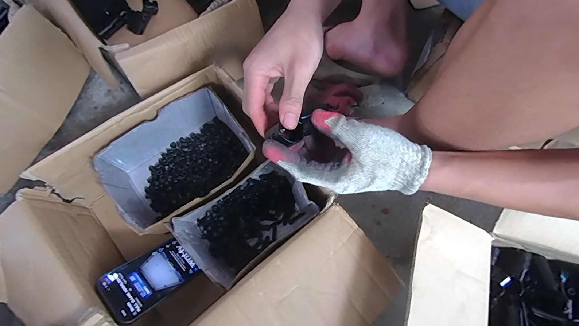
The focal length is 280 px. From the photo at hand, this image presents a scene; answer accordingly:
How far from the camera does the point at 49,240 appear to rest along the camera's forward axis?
34.6cm

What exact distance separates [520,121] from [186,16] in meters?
0.616

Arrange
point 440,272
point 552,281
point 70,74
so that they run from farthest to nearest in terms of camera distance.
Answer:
point 70,74 → point 552,281 → point 440,272

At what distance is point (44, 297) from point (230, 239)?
24.1cm

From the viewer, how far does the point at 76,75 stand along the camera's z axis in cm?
54.7

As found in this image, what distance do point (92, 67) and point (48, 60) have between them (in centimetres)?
7.6

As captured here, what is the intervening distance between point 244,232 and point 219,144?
165 millimetres

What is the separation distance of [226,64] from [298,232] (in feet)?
1.142

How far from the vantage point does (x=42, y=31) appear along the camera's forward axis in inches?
19.22

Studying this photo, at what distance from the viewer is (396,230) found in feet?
1.663

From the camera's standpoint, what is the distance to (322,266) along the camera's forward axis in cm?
34.5

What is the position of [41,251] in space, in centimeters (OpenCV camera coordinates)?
(-30.4, 10.8, 33.8)

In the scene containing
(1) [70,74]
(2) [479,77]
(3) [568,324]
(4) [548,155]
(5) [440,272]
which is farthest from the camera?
(1) [70,74]

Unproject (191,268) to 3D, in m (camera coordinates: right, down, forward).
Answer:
(-0.151, 0.163, 0.425)

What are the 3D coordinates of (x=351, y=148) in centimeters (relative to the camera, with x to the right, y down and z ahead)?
(6.5, -1.5, 29.0)

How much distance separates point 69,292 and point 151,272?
3.62 inches

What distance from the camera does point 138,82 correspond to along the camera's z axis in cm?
45.9

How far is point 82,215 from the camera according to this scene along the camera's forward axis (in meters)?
0.443

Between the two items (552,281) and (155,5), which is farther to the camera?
(155,5)

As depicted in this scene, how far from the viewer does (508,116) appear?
0.669 feet

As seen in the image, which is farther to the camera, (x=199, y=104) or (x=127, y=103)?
(x=127, y=103)

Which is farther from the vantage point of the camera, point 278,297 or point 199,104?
point 199,104

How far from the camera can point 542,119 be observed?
19.5 centimetres
